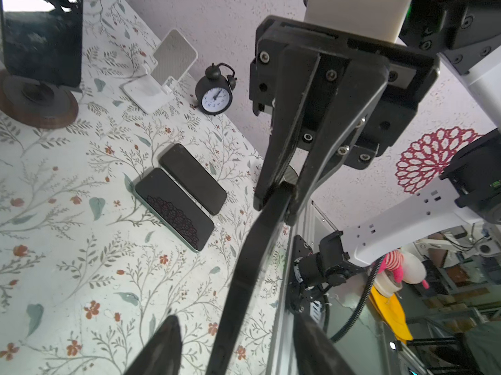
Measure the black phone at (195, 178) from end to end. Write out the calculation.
Real span ≈ 14.7 cm
Opposite edges: (167, 150), (222, 205)
Span in the image = √((222 - 167)² + (205 - 150)²) = 78 px
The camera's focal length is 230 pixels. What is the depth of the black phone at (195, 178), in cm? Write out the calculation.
Depth = focal length · real span / span in the image = 230 · 14.7 / 78 = 43.3 cm
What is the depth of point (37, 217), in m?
0.267
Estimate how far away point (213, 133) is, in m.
0.583
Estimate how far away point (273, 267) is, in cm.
50.9
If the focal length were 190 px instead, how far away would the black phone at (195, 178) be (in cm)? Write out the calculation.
Depth = focal length · real span / span in the image = 190 · 14.7 / 78 = 35.8 cm
